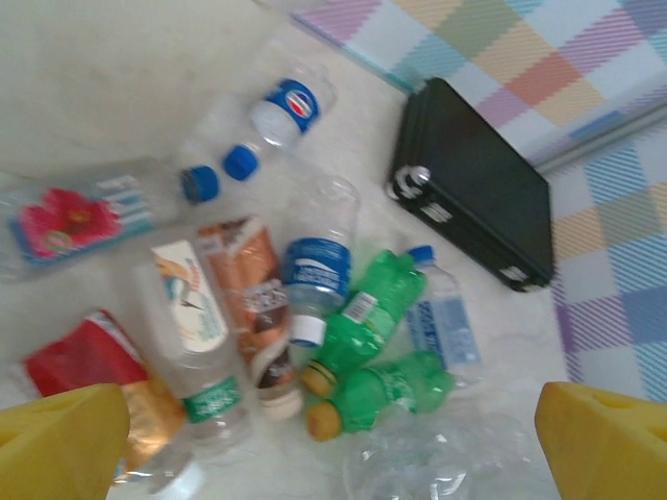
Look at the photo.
Is the yellow cap at pixel <325, 424> beyond a 500 millimeters straight-line reach from the fingertips of the gripper?
Options: No | Yes
No
The bottle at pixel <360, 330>: which way does the blue cap at pixel <242, 161> have to move to get there, right or left?
Options: left | right
right
When the bottle is moved to the yellow cap at pixel <325, 424>, is the motion up or down in the image?
Options: up | down
down
Up or down: where is the blue cap at pixel <242, 161> in the image relative to the yellow cap at pixel <325, 424>?
Options: down | up
up
Assess: does a 100 millimeters forward motion of the gripper take the fingertips past the blue cap at pixel <242, 161>?
Options: Yes | No
No
